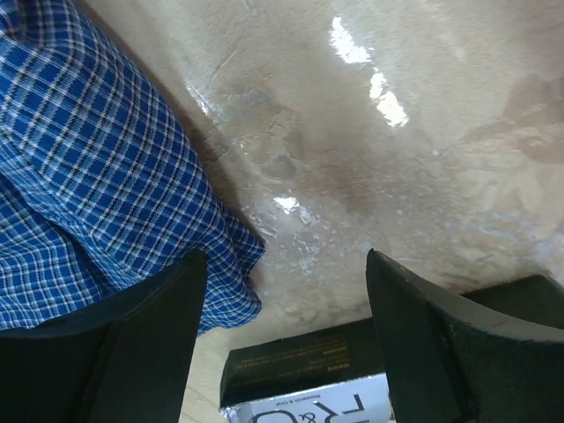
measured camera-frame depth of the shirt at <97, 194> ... 12.3 centimetres
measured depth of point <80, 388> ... 6.1 centimetres
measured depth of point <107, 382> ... 6.9 centimetres
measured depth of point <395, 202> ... 16.4 centimetres
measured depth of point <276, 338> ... 21.0 centimetres
